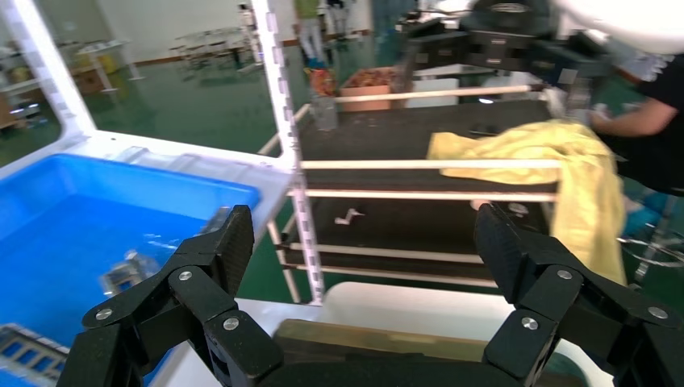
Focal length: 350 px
A straight line from the yellow cloth at <532, 152> to point <303, 185> would be 0.73 m long.
The z-distance from the camera to the yellow cloth at <532, 152> is 1.03 m.
Point <176, 43> sits 5.65 m from the camera.
The distance between the lens and point <227, 274> is 0.12 m.
